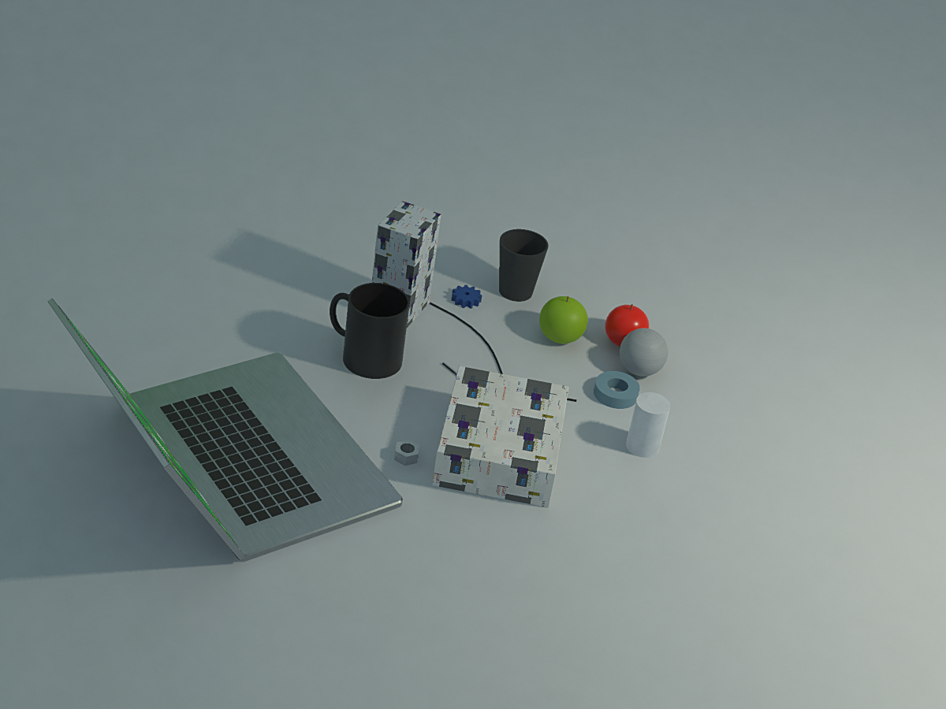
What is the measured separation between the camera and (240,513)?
6.609 feet

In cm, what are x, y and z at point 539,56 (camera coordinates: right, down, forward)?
(13.8, -61.7, 321.5)

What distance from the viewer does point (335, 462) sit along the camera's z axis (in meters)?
2.118

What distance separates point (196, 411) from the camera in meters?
2.164

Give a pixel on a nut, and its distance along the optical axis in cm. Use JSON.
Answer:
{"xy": [409, 454], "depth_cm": 214.2}

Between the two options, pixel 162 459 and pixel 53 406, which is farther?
pixel 53 406

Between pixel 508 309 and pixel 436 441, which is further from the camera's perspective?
pixel 508 309

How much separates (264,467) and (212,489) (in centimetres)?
8.1

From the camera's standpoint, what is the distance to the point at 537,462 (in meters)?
2.093

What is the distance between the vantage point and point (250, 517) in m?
2.010

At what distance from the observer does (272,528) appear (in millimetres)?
2000

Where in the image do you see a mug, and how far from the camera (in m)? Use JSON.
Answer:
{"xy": [373, 329], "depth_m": 2.239}

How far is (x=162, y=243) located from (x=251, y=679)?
920 millimetres

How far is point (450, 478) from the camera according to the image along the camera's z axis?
211.0 cm

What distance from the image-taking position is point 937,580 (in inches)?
82.52

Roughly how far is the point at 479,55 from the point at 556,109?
0.249m

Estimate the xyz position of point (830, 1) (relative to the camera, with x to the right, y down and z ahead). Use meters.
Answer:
(0.836, -0.827, 3.637)

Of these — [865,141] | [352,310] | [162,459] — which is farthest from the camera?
[865,141]

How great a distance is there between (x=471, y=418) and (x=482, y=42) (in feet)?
4.308
